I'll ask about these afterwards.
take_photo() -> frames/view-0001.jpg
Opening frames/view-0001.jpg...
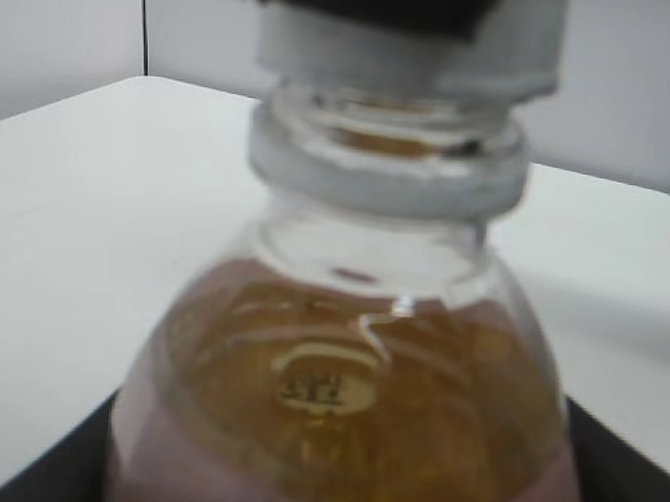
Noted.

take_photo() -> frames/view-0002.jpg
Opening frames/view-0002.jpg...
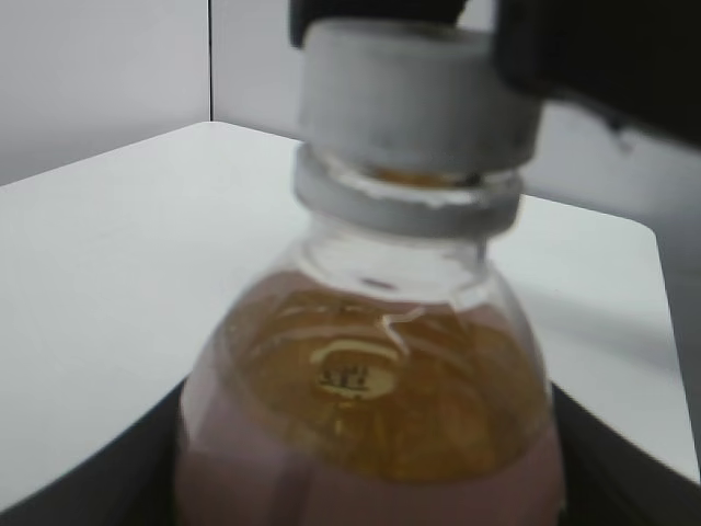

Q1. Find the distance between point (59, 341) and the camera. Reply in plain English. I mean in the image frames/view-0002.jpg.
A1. About 12.8 inches.

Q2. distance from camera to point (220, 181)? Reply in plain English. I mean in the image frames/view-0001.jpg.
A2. It's roughly 20.4 inches from the lens.

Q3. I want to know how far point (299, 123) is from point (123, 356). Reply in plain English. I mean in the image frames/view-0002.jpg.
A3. approx 18.5 inches

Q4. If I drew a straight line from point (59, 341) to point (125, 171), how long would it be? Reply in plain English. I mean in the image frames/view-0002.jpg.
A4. That's roughly 10.9 inches.

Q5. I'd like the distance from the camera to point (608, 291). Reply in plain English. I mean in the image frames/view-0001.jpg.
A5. Estimated at 17.2 inches.

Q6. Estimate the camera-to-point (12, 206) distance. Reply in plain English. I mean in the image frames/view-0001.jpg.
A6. 17.6 inches, roughly.

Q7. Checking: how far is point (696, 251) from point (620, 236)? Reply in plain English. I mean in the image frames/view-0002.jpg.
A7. Estimated: 4.3 inches.

